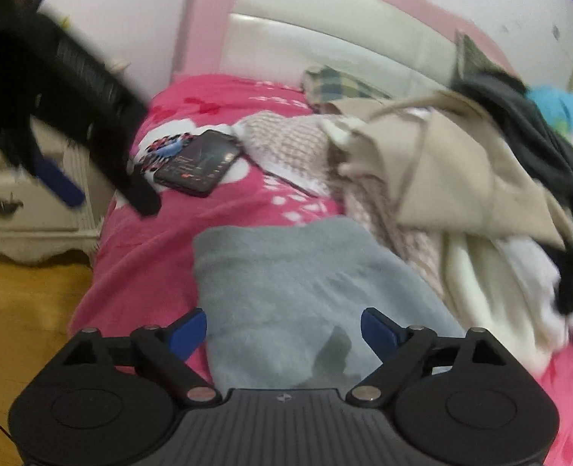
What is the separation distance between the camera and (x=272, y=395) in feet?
0.193

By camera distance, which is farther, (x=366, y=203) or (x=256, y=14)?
(x=256, y=14)

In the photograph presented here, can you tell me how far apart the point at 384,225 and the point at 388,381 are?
0.269 metres

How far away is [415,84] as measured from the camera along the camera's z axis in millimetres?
854

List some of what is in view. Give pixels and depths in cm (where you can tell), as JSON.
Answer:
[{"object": "white cabinet", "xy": [30, 197]}, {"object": "folded grey garment", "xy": [302, 284], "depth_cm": 19.9}, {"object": "pink bedspread", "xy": [143, 257], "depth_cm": 22.1}]

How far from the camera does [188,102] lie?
535 millimetres

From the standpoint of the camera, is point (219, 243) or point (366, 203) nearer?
point (219, 243)

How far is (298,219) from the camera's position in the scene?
12.52 inches

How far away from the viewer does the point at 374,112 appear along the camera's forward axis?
0.488 m

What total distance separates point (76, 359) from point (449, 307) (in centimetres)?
30.2

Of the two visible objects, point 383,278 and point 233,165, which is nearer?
point 383,278

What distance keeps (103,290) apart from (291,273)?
0.498 feet

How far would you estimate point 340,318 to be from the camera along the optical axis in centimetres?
19.2

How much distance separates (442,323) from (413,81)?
953 mm

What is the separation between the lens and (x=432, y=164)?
266mm

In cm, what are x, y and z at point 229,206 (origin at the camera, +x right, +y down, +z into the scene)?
(-6.1, -2.9, 29.6)

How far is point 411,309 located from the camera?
0.217m

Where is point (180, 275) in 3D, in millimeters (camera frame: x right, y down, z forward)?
(-89, 34, 224)
